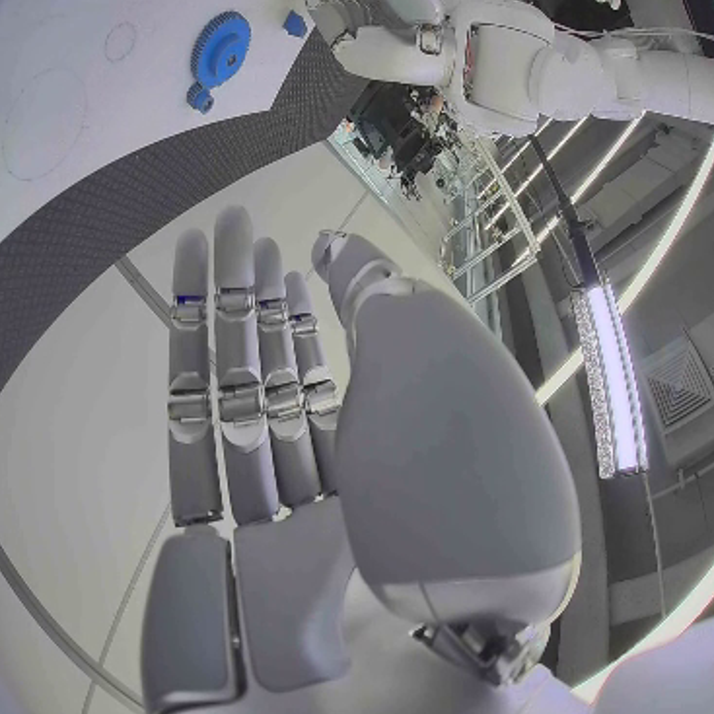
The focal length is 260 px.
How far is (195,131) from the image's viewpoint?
0.21m

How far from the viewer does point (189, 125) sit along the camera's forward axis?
0.637 feet

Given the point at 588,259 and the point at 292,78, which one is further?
the point at 588,259

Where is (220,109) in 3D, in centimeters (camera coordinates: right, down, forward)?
(-15.4, -21.6, 21.7)

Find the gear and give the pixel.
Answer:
[218,45]

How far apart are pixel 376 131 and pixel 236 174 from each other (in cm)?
167.6

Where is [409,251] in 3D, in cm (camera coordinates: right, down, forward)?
(27.1, -43.5, 129.9)

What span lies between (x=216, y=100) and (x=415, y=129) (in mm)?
1790

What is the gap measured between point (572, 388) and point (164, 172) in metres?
2.65

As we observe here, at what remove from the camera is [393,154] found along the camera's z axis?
170.1 centimetres

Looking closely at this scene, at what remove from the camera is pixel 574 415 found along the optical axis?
1738 mm

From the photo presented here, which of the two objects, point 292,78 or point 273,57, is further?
point 292,78

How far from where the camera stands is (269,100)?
281 mm

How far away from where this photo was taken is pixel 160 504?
808mm

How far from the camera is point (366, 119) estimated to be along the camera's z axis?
1.60 meters

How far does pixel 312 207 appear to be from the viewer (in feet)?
3.96

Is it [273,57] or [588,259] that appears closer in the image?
[273,57]

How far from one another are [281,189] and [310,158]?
22.3cm
